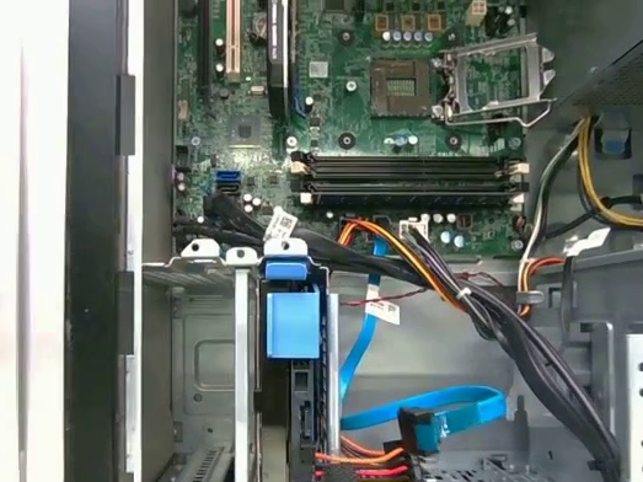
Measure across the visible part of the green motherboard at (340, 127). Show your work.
Actual size ≈ 24.1 cm
Edges: (176, 127), (520, 127)
Size in the image = 520 - 176 = 344 px
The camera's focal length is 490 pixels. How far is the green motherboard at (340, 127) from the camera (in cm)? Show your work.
Depth = focal length * actual size / size in the image = 490 * 24.1 / 344 = 34.3 cm
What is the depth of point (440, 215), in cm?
33.6
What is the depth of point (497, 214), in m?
0.340
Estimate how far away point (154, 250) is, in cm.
27.4
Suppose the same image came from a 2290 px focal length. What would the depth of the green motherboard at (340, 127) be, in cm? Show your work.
Depth = focal length * actual size / size in the image = 2290 * 24.1 / 344 = 160.4 cm
